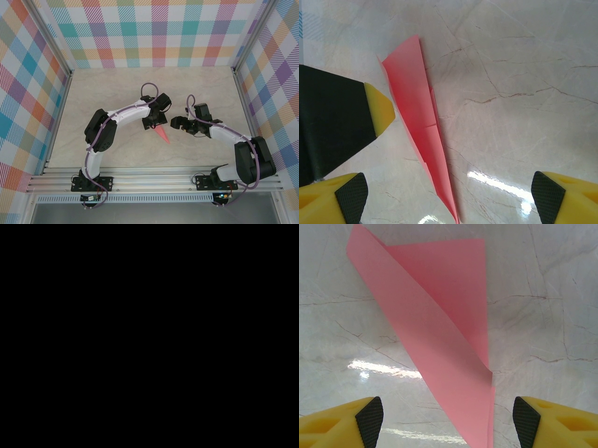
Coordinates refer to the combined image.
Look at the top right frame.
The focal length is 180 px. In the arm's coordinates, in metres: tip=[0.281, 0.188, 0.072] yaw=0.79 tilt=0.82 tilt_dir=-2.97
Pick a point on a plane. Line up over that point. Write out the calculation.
Plane: pixel (418, 121)
Where the gripper would land: (503, 156)
Gap right in the image ≈ -0.100 m
Gap up in the image ≈ 0.023 m
Image right, in the arm's axes = (cos(yaw), sin(yaw)) = (cos(0.79), sin(0.79)) = (0.704, 0.710)
Image up, in the arm's axes = (-sin(yaw), cos(yaw)) = (-0.710, 0.704)
Move = gap right · image right + gap up · image up = -0.100 · (0.704, 0.710) + 0.023 · (-0.710, 0.704) = (-0.087, -0.055) m
Target = tip + move = (0.281, 0.188) + (-0.087, -0.055) = (0.194, 0.133) m
Length of the move = √((-0.087)² + (-0.055)²) = 0.103 m
Already lined up (within 0.02 m)? 0.103 ≥ 0.02, so no
